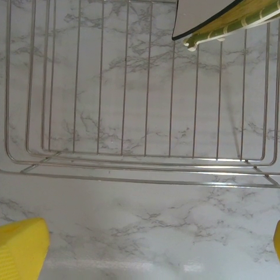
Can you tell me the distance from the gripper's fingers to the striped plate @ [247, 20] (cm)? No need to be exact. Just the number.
21
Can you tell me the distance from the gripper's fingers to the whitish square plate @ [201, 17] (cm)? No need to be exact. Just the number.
22
